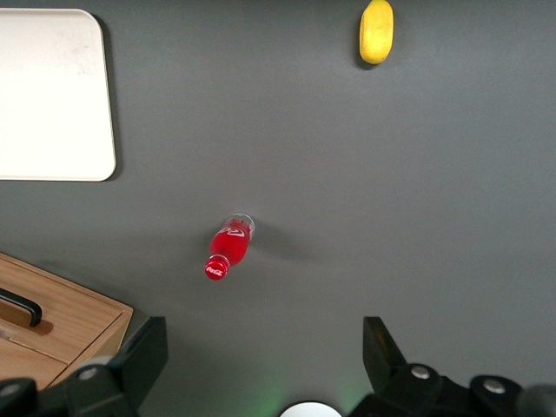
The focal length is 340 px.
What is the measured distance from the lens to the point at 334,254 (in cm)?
60.9

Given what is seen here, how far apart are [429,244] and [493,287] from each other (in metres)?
0.154

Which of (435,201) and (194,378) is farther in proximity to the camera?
(194,378)

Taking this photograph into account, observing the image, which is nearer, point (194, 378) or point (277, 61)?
point (277, 61)

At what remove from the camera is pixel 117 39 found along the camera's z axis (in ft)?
1.733

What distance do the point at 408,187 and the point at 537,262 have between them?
0.939ft

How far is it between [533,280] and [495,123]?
0.998 feet

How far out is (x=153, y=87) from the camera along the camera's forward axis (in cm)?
54.5

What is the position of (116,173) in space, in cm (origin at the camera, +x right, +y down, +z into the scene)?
(-28.7, -6.2, 58.0)

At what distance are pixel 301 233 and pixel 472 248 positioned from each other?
31.2 centimetres

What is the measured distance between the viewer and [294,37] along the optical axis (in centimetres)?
52.5

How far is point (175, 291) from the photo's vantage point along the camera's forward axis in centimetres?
63.1

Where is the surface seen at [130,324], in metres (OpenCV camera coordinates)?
(-0.297, 0.227, 0.653)

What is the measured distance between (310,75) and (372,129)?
0.440ft

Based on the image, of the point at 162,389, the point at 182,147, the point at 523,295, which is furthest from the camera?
the point at 162,389

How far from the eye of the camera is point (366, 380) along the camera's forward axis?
671 millimetres

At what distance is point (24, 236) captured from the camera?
0.608 metres

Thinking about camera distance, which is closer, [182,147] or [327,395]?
[182,147]

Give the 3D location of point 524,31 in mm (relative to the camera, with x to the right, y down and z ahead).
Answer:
(378, -277, 517)

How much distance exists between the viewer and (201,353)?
662 mm

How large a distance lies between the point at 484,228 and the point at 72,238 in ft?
2.446

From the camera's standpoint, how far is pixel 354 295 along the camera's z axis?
0.627 m

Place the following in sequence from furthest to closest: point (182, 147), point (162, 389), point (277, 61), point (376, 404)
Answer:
1. point (162, 389)
2. point (182, 147)
3. point (277, 61)
4. point (376, 404)
